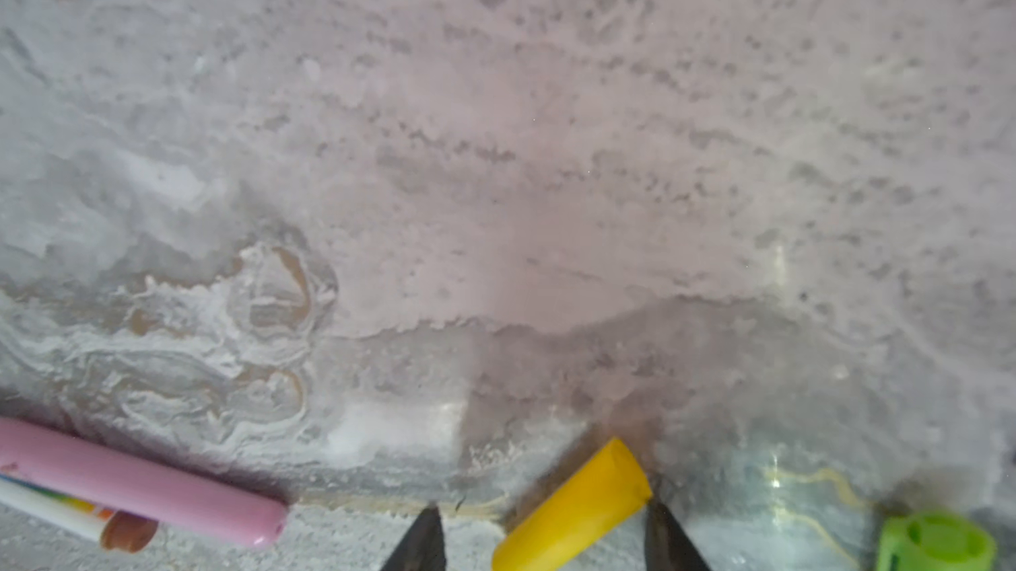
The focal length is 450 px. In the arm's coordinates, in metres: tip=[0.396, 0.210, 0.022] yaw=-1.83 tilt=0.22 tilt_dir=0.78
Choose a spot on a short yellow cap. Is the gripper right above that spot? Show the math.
Short yellow cap: pixel (573, 520)
Going straight down, the gripper lands at: (536, 532)
Error right in the image ≈ 0.008 m
Error up in the image ≈ 0.006 m
Image right, in the arm's axes = (cos(yaw), sin(yaw)) = (cos(-1.83), sin(-1.83)) = (-0.256, -0.967)
Image up, in the arm's axes = (-sin(yaw), cos(yaw)) = (0.967, -0.256)
Move = error right · image right + error up · image up = 0.008 · (-0.256, -0.967) + 0.006 · (0.967, -0.256) = (0.004, -0.009) m
New position = tip + move = (0.396, 0.210) + (0.004, -0.009) = (0.400, 0.201) m
Length of the move = √(0.004² + (-0.009)²) = 0.010 m
Lined up (within 0.02 m)? 0.010 < 0.02, so yes
